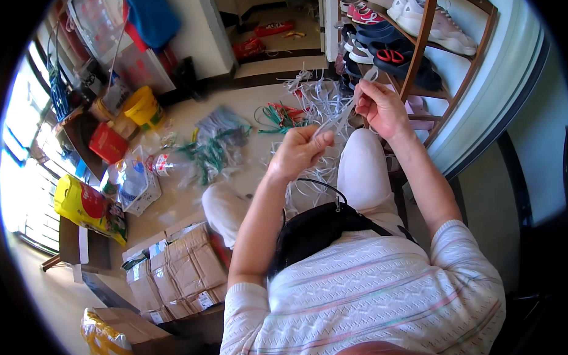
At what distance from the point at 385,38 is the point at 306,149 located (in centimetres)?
61.2

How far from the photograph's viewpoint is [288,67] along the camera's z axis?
1.329 m

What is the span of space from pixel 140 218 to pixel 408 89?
1608 mm

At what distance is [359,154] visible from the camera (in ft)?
1.780

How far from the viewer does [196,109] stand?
52.65 inches

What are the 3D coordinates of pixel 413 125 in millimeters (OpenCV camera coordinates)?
(466, -181, 542)

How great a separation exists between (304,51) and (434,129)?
4.623 feet

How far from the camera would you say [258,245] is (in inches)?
12.06

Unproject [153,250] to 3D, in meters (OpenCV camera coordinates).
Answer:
(-0.658, 0.375, 0.733)

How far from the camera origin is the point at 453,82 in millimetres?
375

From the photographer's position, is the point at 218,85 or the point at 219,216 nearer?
the point at 219,216

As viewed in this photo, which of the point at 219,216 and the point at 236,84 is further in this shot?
the point at 236,84

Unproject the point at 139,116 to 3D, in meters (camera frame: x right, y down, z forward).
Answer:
(-1.136, -0.456, 1.088)

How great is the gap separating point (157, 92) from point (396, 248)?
178.2cm

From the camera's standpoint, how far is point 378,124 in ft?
0.924

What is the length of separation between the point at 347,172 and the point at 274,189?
0.369 meters

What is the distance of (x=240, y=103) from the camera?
130.1cm

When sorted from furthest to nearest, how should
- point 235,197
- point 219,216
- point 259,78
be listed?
point 259,78, point 235,197, point 219,216

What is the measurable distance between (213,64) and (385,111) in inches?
54.85

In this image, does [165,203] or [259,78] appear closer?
[165,203]

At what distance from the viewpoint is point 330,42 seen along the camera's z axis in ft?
3.594

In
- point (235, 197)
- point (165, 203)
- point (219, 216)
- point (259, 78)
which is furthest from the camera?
point (259, 78)

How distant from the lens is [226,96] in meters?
1.362
